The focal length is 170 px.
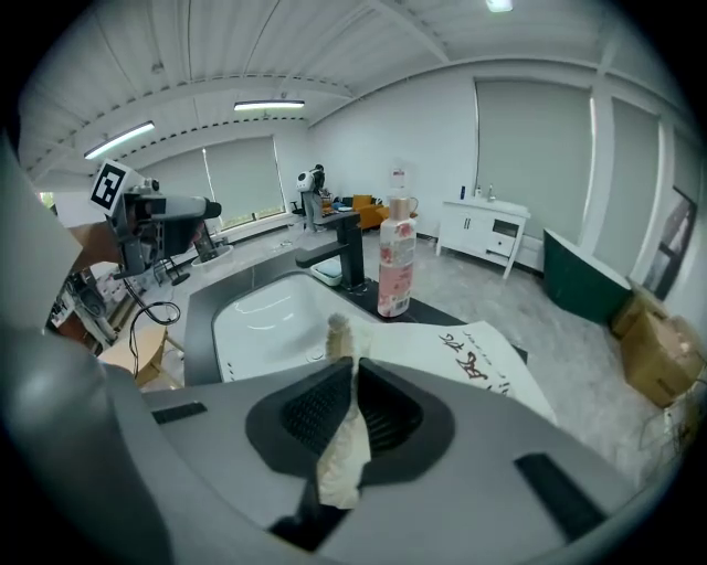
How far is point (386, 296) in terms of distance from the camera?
298 mm

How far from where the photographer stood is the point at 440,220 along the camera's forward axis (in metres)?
2.370

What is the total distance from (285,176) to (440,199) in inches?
152.61

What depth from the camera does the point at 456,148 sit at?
1.723 meters

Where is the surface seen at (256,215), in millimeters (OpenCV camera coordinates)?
(-2612, -1689, 3896)

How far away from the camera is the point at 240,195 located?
3409 mm

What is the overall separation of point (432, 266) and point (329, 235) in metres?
2.148

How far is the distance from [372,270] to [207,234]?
3.513m

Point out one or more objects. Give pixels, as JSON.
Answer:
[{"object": "bag", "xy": [470, 351]}]

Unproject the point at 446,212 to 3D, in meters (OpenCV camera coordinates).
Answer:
(1.129, -0.829, 1.835)

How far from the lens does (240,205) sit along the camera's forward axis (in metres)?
3.512

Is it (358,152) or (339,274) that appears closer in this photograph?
(339,274)

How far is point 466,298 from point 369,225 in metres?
2.189

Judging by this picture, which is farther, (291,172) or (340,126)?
(291,172)

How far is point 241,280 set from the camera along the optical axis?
0.507 m

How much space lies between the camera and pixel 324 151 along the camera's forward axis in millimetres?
3622

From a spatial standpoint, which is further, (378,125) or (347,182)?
(347,182)

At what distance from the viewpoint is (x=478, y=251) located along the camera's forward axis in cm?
173.1
